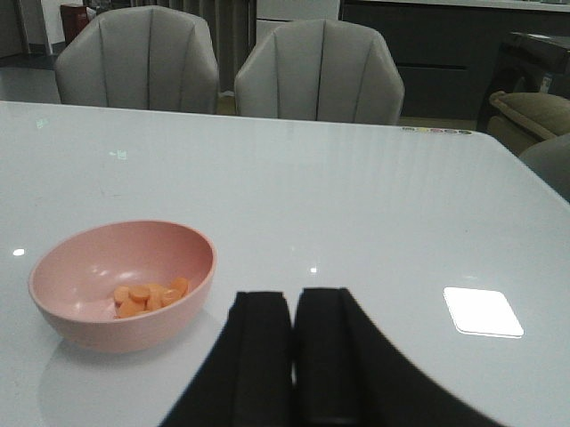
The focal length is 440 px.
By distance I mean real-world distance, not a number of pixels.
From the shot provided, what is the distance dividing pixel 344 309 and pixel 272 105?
1200 mm

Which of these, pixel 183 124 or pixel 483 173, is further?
pixel 183 124

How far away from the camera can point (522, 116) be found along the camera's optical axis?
1.34 meters

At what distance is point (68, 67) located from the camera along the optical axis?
1.25 m

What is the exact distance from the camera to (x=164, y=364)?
0.32 m

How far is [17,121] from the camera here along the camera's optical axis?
2.667 ft

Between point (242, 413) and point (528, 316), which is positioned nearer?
point (242, 413)

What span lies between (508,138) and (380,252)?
1.13m

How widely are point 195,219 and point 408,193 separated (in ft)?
0.96

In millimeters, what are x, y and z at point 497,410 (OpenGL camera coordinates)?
(147, -142, -303)

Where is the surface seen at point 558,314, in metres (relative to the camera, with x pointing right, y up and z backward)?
(0.248, -0.100, -0.397)

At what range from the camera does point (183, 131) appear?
804 mm

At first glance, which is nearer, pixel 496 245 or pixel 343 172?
pixel 496 245

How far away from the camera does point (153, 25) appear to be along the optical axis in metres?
1.32

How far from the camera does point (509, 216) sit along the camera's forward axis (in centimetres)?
56.0

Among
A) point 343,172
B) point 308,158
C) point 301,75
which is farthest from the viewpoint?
point 301,75

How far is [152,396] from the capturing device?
0.30 m

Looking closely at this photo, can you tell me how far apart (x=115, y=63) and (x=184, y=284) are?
1.14 metres

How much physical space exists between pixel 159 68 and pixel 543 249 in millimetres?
1162

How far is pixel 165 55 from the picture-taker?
1317 mm

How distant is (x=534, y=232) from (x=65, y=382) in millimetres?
510

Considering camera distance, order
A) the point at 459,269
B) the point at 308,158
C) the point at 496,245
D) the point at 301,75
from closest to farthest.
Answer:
the point at 459,269 → the point at 496,245 → the point at 308,158 → the point at 301,75

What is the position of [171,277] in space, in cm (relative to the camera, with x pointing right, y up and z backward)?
(-9.9, -6.7, -38.9)
